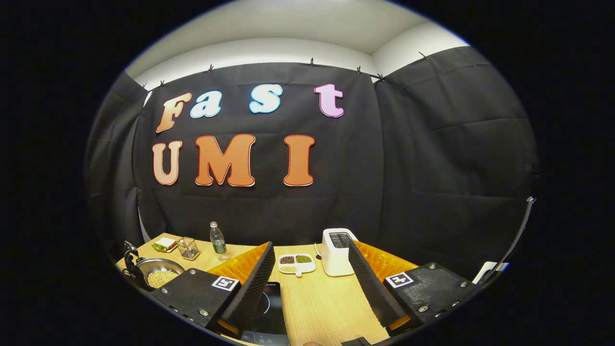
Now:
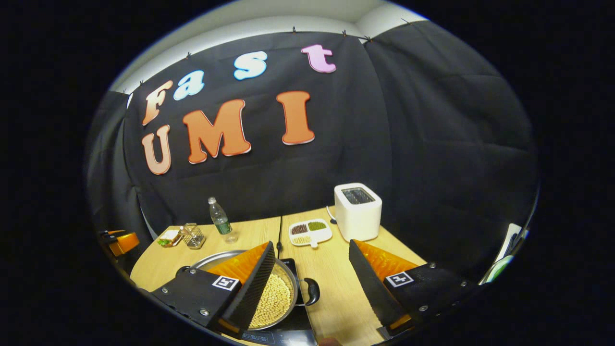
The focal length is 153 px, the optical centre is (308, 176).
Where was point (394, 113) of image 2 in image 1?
[390, 161]
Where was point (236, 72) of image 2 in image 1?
[251, 104]
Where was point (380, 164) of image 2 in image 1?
[371, 209]
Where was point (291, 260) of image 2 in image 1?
[277, 283]
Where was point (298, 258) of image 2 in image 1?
[283, 283]
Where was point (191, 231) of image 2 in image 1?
[189, 245]
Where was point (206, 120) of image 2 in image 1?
[218, 148]
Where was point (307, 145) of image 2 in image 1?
[305, 188]
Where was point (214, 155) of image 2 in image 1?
[220, 183]
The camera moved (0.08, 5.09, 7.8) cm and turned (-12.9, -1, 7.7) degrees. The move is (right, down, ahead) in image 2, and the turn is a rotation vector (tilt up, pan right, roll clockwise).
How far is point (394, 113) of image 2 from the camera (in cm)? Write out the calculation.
Same point in image 1: (390, 161)
Lens distortion: too large to triangulate
Depth ≈ 67.6 cm
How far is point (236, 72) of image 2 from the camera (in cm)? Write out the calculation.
Same point in image 1: (251, 104)
Lens distortion: too large to triangulate
Depth ≈ 53.6 cm
